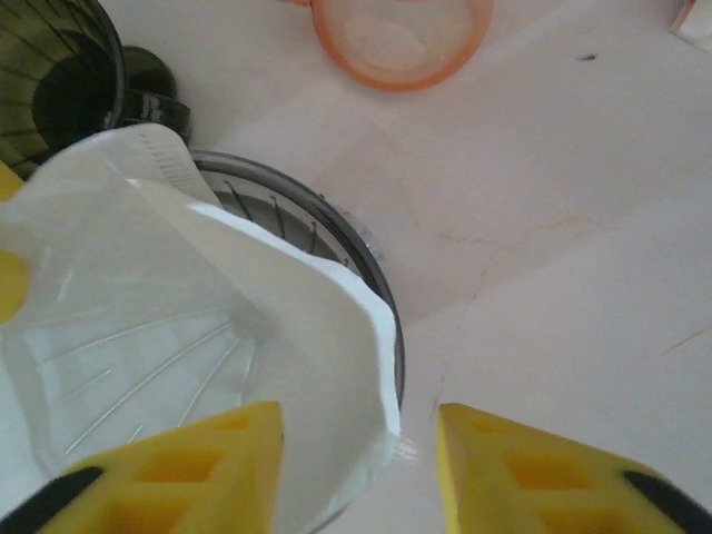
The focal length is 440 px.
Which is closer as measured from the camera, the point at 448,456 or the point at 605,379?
the point at 448,456

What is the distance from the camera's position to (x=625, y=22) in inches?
10.13

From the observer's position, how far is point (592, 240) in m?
0.268

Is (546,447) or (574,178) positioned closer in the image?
(546,447)

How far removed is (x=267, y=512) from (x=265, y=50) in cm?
26.1

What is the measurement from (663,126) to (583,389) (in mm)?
169

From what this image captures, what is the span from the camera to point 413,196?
0.271 metres

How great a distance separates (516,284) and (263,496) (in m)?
0.229

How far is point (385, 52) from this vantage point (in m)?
0.265

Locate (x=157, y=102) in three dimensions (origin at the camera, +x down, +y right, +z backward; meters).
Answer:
(-0.077, -0.092, -0.203)

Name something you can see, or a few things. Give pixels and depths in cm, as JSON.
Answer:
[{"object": "dark ribbed cup", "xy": [56, 78], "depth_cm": 24.7}]

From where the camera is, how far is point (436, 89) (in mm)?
265

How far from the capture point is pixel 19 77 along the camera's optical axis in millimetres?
233

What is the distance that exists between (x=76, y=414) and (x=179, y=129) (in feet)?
0.460

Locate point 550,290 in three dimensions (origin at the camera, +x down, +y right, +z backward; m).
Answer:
(0.015, 0.122, -0.272)

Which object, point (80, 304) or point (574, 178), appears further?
point (574, 178)

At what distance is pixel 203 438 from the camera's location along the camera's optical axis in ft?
0.240

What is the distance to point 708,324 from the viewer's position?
0.883 ft
